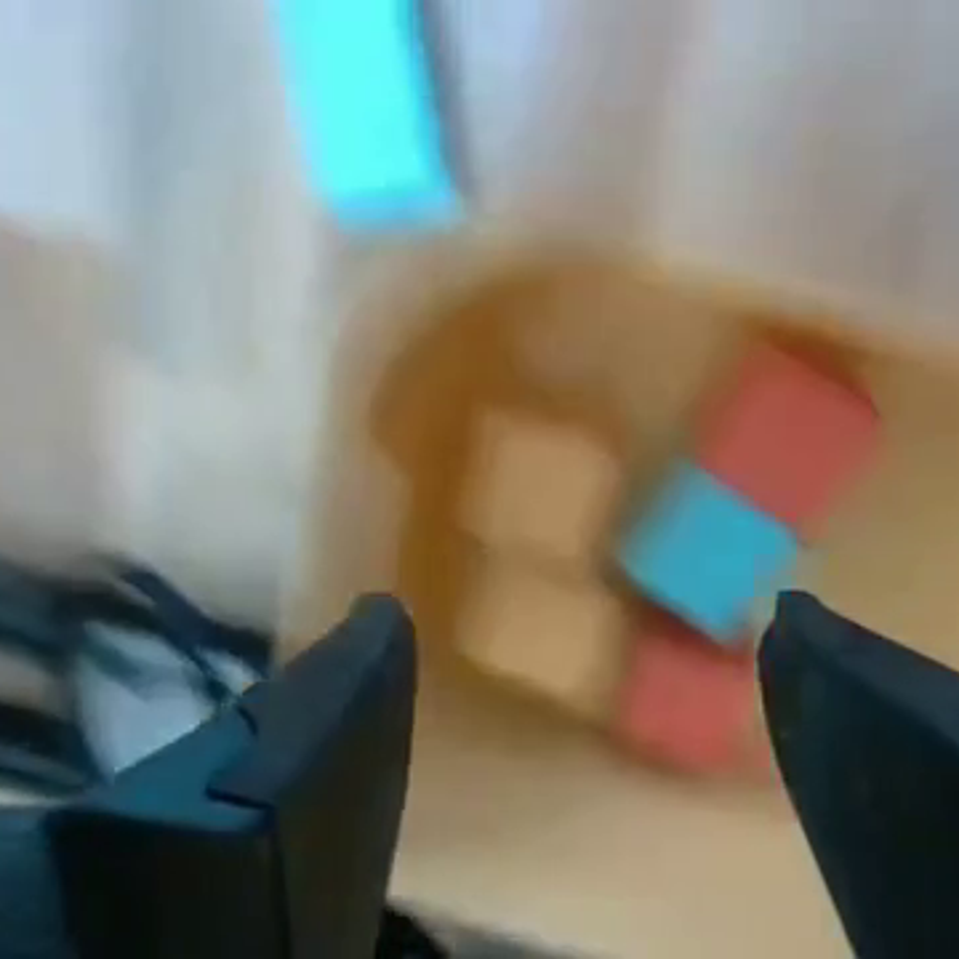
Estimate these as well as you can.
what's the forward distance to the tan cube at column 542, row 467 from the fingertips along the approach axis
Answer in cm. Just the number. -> 11.8
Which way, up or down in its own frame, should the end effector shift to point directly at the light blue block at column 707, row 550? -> down
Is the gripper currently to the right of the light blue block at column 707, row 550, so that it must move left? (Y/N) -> N
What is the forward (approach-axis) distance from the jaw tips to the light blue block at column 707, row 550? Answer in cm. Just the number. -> 8.4
